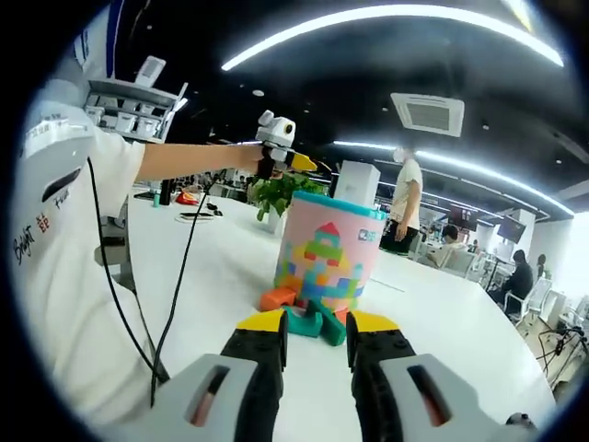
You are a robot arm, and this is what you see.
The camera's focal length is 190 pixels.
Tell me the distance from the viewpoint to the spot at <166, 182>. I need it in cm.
80 cm
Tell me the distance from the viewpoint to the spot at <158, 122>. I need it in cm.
162 cm
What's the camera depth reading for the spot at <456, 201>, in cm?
462 cm
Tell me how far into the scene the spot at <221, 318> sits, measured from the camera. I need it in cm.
24 cm
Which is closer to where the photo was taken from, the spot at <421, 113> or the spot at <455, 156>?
the spot at <421, 113>
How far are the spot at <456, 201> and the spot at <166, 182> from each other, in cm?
649 cm
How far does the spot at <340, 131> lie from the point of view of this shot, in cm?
391 cm
